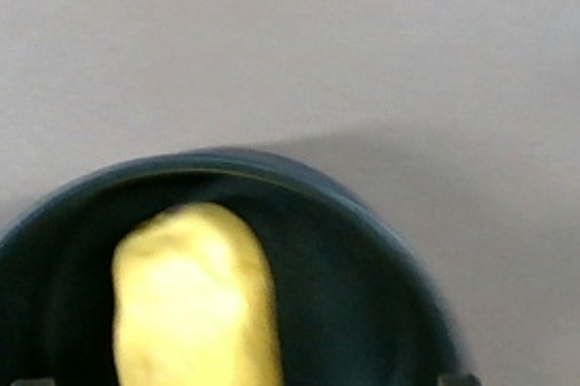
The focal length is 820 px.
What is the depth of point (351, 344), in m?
0.334
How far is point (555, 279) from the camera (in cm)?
33.1
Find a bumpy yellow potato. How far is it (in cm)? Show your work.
Pixel: (195, 325)
Edges: (115, 340), (274, 325)
Size in pixels = sqrt((274 - 115)^2 + (340 - 325)^2) = 160 px
Actual size: about 5.9 cm
Distance from the camera = focal length * actual size / size in pixels = 820 * 5.9 / 160 = 30.2 cm
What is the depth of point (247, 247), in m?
0.311
